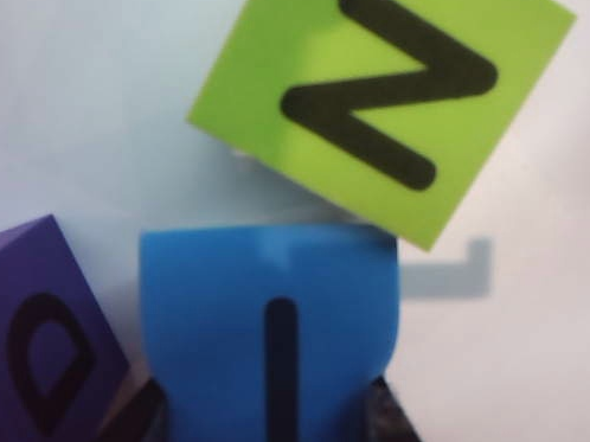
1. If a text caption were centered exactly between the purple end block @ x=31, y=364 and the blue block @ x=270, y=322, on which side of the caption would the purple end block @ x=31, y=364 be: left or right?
Left
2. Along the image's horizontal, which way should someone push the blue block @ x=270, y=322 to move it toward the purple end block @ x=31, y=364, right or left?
Left
